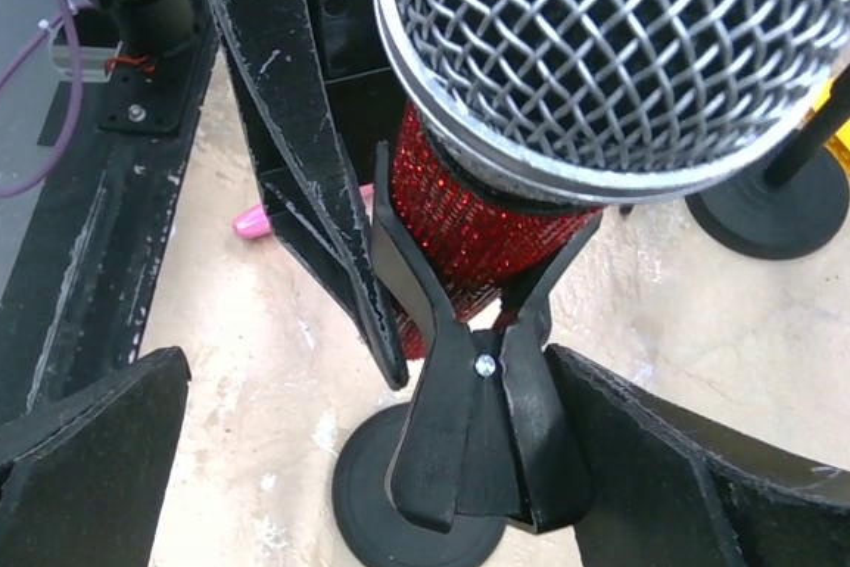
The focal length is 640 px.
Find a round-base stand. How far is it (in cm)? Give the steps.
Pixel: (769, 223)
Edges: (716, 241), (846, 177)
Apparent size = √((846 - 716)² + (241 - 177)²) = 145 px
Real size ≈ 10.3 cm
Depth = focal length · real size / apparent size = 640 · 10.3 / 145 = 45.5 cm
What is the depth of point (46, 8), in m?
0.58
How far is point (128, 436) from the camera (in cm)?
11.3
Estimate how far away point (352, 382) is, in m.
0.43
